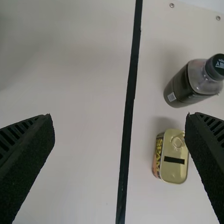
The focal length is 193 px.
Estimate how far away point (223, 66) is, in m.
0.29
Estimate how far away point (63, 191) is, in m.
0.34
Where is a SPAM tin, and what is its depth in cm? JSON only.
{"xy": [174, 170], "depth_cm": 35.6}
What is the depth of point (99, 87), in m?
0.41
